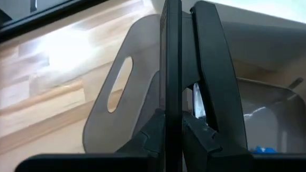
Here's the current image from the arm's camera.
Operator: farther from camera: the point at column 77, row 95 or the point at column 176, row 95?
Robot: The point at column 77, row 95
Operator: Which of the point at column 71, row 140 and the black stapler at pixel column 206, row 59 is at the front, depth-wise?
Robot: The black stapler at pixel column 206, row 59
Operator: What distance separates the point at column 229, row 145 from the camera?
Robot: 6.3 cm
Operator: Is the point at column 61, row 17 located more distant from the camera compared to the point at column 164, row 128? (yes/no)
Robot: Yes
